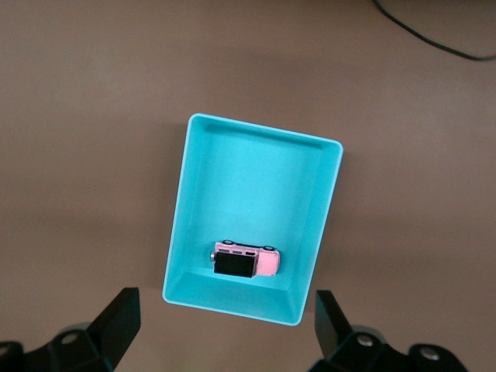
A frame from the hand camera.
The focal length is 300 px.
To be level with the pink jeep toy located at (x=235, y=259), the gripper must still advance 14in.
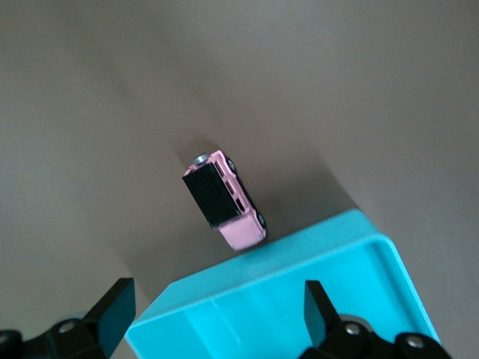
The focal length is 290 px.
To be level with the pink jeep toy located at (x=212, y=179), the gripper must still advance 7in.
